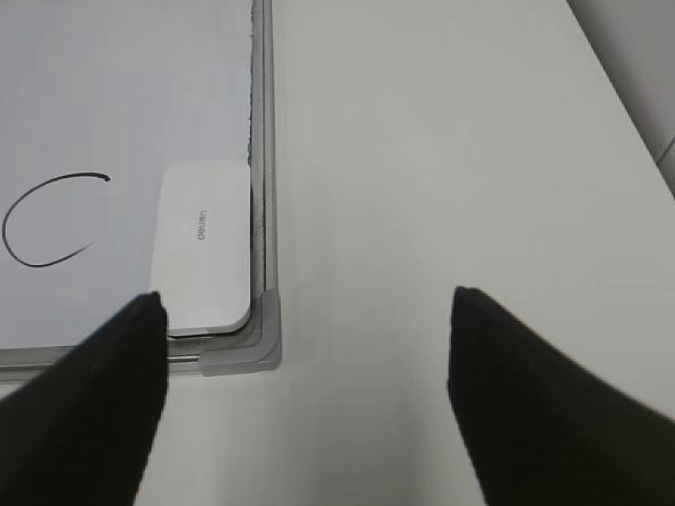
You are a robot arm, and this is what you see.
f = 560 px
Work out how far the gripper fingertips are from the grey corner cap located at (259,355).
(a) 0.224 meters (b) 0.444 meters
(a)
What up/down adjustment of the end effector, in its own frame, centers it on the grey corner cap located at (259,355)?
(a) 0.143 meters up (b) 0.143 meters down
(b)
